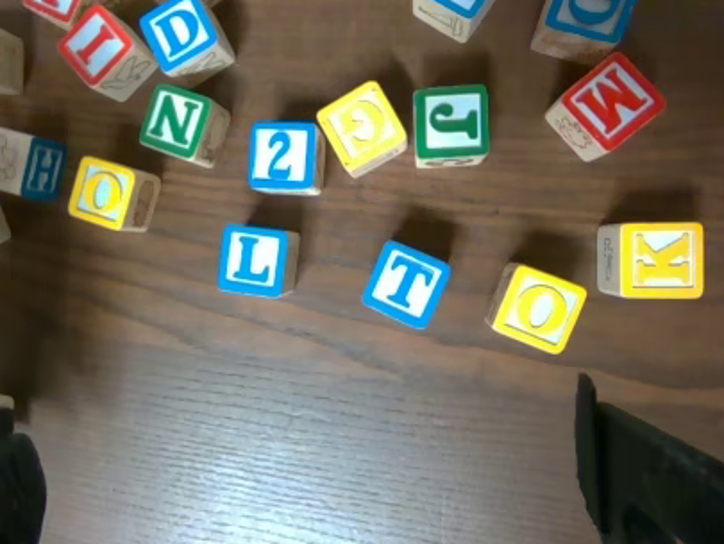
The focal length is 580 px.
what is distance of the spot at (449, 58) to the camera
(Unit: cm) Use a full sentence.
The distance between the camera and the spot at (449, 58) comes out to 27.8 centimeters.
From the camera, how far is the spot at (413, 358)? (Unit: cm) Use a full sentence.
From where the picture was taken, the spot at (413, 358) is about 28.6 centimeters away.
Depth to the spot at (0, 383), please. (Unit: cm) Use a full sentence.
Looking through the camera, the spot at (0, 383) is about 30.5 centimeters away.
